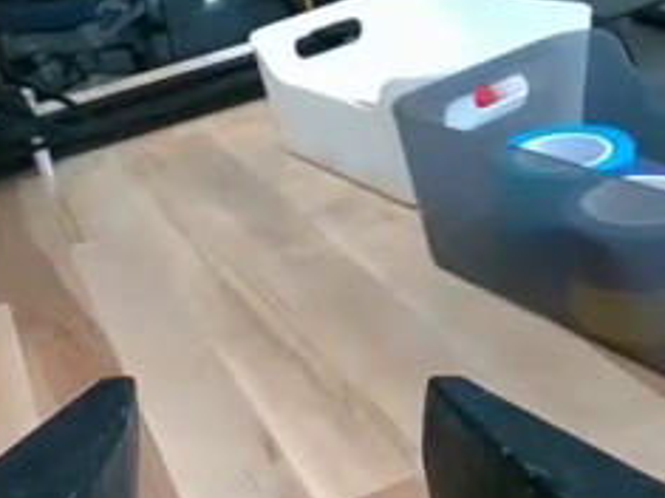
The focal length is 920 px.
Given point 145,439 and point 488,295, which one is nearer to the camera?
point 145,439

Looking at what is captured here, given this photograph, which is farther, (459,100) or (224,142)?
(224,142)

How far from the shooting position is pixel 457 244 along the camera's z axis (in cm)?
45.6

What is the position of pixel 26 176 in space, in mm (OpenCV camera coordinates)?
(-238, -57, 693)

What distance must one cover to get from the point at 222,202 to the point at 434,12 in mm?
211

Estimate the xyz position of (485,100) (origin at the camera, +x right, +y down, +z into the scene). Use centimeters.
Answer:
(7.7, -7.7, 48.9)

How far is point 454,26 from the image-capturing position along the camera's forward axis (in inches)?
25.86

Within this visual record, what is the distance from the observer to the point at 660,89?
1.644 feet

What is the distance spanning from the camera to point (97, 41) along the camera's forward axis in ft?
8.940

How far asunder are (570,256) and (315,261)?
0.152 metres

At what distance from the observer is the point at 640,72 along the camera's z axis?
1.665 ft

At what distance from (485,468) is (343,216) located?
17.89 inches

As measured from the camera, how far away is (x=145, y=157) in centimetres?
69.1

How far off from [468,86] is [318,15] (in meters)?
0.210

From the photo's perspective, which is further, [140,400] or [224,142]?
[224,142]

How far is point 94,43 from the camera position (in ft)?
8.944

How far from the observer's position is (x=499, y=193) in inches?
16.48

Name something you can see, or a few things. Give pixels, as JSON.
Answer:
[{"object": "blue roll", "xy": [573, 151]}]
